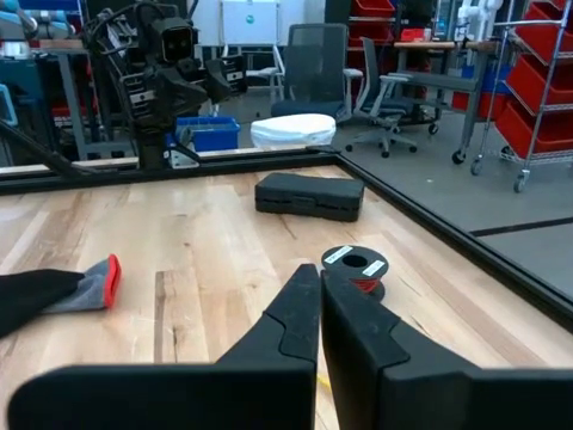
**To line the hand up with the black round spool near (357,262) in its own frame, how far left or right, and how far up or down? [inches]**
Go 2.5 inches to the right and 5.1 inches down.

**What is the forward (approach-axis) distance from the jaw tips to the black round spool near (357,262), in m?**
0.263 meters or so.

